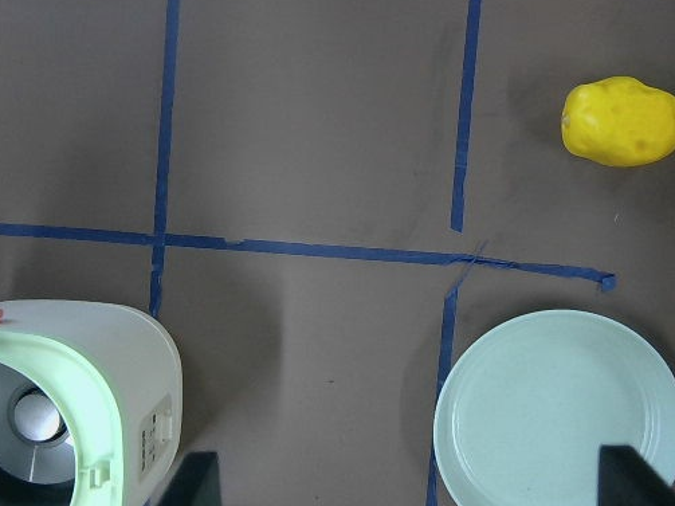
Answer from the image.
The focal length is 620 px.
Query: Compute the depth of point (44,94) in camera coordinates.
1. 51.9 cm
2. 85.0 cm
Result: 1
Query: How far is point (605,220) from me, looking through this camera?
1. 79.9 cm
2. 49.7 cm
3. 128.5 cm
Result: 2
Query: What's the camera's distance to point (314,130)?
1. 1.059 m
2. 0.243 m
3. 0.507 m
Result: 3
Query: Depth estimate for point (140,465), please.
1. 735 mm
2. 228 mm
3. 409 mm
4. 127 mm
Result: 3
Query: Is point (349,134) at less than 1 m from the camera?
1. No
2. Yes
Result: 2
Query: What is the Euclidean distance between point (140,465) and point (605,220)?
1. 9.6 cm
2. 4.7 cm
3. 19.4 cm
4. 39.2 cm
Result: 4
